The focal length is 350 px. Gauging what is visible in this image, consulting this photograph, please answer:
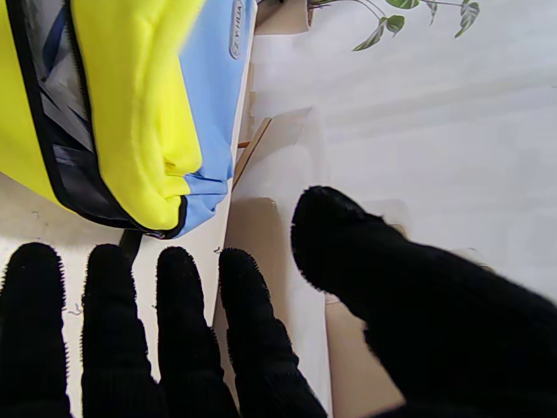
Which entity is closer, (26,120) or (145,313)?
(26,120)

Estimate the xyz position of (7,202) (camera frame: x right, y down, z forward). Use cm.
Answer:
(-17.5, -0.4, 20.2)

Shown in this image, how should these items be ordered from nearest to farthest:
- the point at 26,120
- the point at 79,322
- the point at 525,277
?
the point at 26,120, the point at 79,322, the point at 525,277

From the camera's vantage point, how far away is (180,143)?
285 millimetres

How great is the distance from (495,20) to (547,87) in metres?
0.206

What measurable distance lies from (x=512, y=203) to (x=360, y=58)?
1.442ft

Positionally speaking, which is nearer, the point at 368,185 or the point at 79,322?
the point at 79,322

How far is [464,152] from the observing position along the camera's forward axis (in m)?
0.611

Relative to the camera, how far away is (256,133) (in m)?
0.768

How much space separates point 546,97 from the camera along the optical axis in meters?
0.612

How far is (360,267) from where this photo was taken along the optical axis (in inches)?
2.94

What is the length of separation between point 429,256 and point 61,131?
200mm

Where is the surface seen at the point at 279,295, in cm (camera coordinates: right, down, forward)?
(-0.1, 14.2, 57.2)

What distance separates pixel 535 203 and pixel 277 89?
53.5cm

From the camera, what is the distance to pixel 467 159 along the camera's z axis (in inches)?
23.74

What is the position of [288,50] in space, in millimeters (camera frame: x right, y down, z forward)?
(21, -390, 868)

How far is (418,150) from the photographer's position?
64.3 cm

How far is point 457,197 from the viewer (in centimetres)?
57.6

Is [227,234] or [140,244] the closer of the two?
[140,244]

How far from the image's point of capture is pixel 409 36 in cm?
78.0

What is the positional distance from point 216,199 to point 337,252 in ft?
0.921

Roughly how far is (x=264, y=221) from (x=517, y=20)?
2.017 ft

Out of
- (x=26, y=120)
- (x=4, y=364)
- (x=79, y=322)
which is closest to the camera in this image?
(x=4, y=364)
